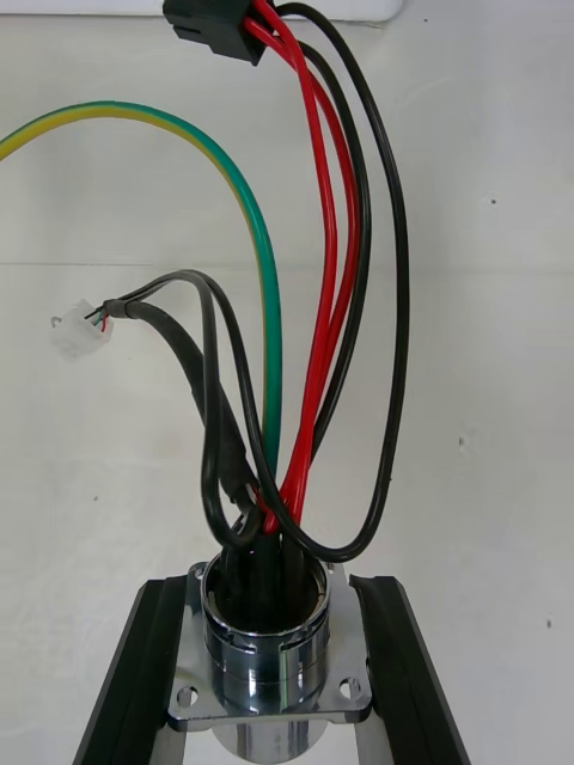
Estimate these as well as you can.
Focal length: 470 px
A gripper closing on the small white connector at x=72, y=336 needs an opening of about 2.6 centimeters.
